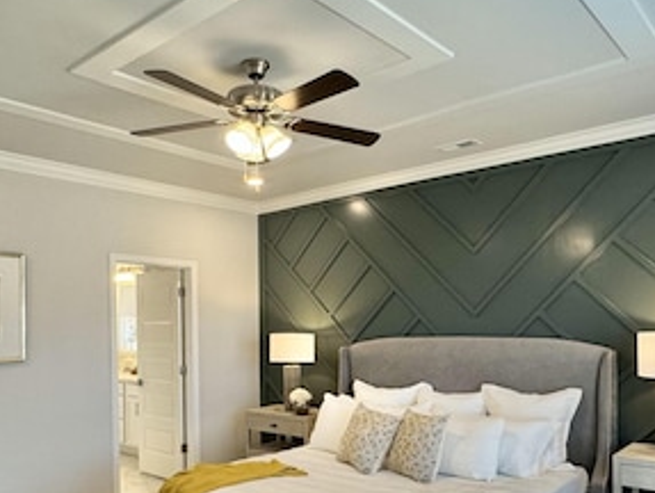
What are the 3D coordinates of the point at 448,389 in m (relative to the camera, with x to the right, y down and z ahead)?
(0.89, 1.08, 4.37)

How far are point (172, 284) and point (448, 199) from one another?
257cm

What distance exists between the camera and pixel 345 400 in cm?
425

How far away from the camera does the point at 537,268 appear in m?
4.24

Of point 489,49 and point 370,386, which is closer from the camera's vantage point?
point 489,49

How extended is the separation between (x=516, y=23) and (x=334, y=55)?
789 millimetres

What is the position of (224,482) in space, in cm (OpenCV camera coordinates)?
(-57, 133, 316)

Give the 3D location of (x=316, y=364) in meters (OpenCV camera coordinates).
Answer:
(-0.11, 1.12, 5.46)

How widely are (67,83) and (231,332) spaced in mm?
3066

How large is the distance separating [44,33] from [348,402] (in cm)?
288

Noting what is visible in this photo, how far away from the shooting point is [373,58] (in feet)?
9.67

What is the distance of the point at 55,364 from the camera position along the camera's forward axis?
4322 millimetres

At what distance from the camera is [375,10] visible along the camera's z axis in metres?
2.52

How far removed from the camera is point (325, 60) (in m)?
2.94

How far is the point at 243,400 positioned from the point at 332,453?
2.01 metres

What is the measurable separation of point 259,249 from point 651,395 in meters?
3.70

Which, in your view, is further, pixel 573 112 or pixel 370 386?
pixel 370 386

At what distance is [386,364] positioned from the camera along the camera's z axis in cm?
476

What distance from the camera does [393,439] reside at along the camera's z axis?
3.50 metres

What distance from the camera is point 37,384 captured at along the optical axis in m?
4.20

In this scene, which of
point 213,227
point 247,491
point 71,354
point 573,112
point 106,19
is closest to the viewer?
point 106,19

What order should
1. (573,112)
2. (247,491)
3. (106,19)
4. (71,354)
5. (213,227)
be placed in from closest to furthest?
(106,19) < (247,491) < (573,112) < (71,354) < (213,227)

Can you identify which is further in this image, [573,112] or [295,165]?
[295,165]
